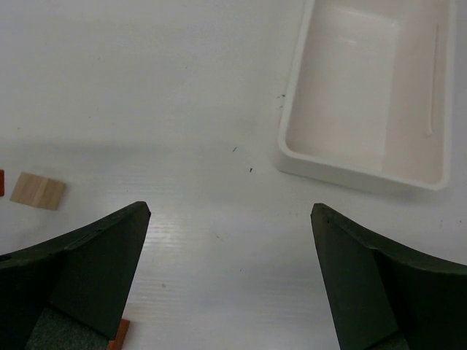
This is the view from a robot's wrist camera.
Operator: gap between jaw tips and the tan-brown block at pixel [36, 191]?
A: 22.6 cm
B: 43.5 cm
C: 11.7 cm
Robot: A
